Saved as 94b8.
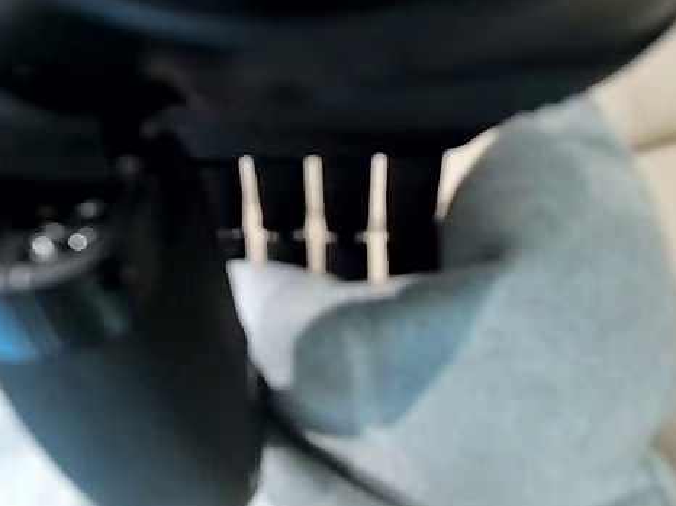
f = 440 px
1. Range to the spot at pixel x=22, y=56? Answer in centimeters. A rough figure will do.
approx. 5 cm
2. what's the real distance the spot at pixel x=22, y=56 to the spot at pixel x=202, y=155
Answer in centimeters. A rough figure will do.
approx. 3 cm
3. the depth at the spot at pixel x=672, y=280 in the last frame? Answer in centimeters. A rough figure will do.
approx. 10 cm
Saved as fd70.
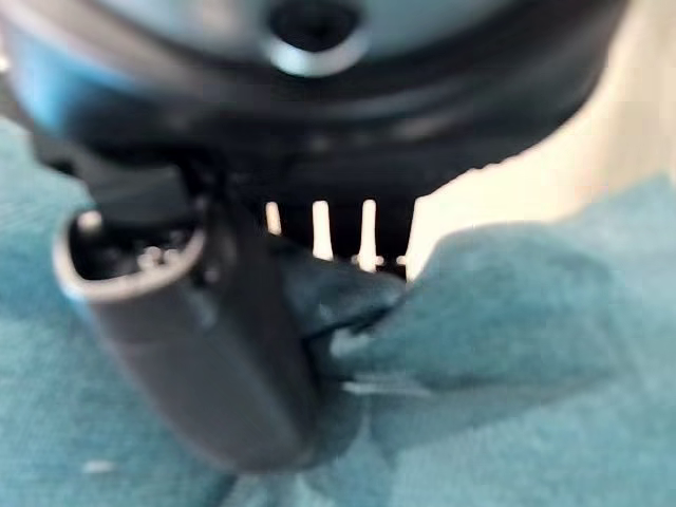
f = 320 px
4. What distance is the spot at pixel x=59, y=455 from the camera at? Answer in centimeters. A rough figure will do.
approx. 8 cm
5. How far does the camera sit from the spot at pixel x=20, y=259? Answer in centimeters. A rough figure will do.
approx. 8 cm
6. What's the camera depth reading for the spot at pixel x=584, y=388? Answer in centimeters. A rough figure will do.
approx. 9 cm
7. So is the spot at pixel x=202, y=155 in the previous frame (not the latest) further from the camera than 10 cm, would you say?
no
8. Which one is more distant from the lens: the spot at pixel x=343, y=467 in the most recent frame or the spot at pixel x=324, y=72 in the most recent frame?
the spot at pixel x=343, y=467 in the most recent frame
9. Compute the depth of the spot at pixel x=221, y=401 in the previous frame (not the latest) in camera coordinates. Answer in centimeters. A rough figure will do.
approx. 8 cm
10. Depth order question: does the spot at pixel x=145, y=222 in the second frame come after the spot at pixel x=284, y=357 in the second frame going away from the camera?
no
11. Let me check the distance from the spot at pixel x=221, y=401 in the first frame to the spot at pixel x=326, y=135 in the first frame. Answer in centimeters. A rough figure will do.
approx. 5 cm
